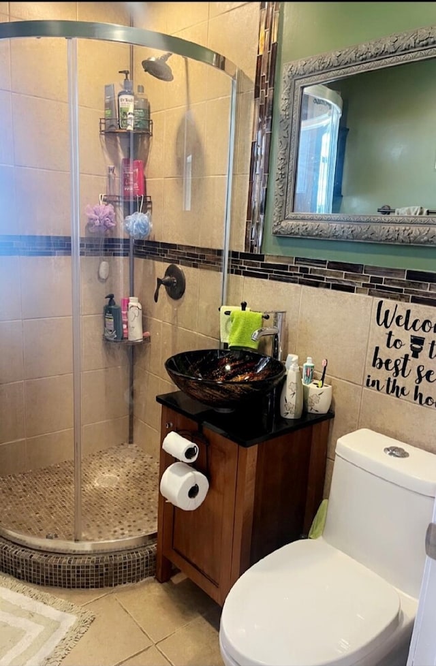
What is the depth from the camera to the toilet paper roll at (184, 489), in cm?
163.4
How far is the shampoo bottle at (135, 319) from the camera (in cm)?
243.0
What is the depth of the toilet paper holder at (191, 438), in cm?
170.7
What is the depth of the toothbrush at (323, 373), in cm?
179.1
